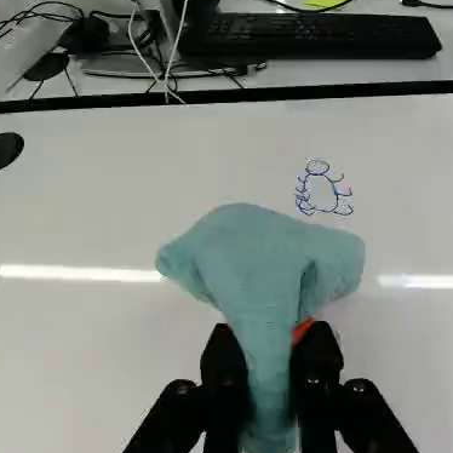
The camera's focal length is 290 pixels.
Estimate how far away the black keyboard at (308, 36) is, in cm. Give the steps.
Actual size ≈ 43.3 cm
Endpoints: (183, 36), (436, 36)
Size in the image = 436 - 183 = 253 px
Distance from the camera = focal length · actual size / size in the image = 290 · 43.3 / 253 = 49.6 cm
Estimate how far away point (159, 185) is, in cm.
40.6
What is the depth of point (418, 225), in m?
0.356
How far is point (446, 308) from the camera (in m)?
0.309
